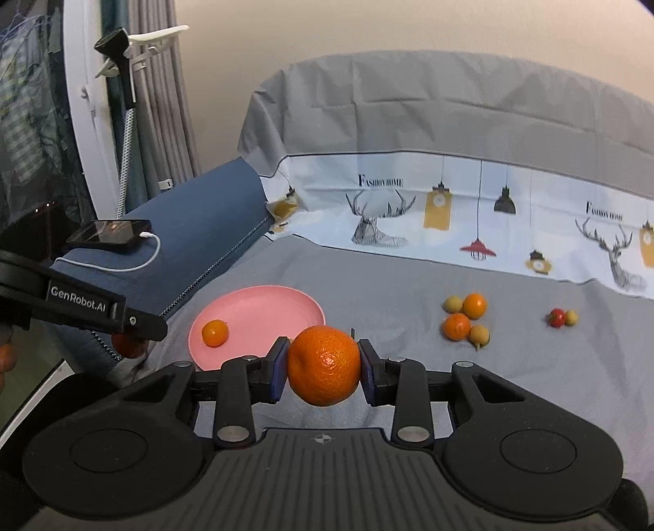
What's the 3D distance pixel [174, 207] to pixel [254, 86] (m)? About 0.609 m
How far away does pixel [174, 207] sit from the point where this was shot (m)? About 0.497 m
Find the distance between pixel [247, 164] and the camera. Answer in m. About 0.716 m
